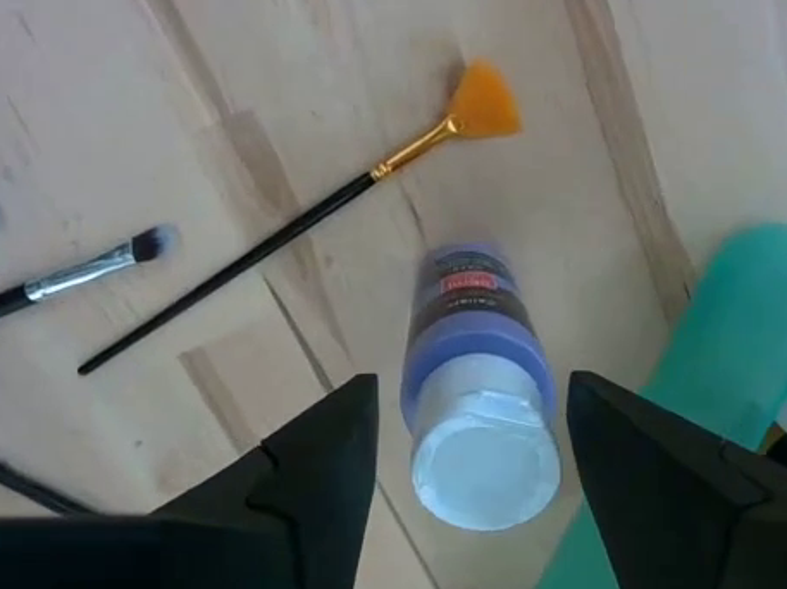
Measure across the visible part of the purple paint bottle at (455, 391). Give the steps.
Actual size ≈ 3.1 cm
Edge pixels: (399, 400), (551, 377)
Size in pixels = sqrt((551 - 399)^2 + (400 - 377)^2) = 154 px
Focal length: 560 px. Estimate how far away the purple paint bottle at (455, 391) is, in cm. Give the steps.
Depth = focal length * actual size / size in pixels = 560 * 3.1 / 154 = 11.3 cm
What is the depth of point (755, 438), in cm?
13.2
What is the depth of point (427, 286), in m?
0.155
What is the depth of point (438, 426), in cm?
9.4
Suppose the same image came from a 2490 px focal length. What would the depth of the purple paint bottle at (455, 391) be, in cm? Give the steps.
Depth = focal length * actual size / size in pixels = 2490 * 3.1 / 154 = 50.1 cm
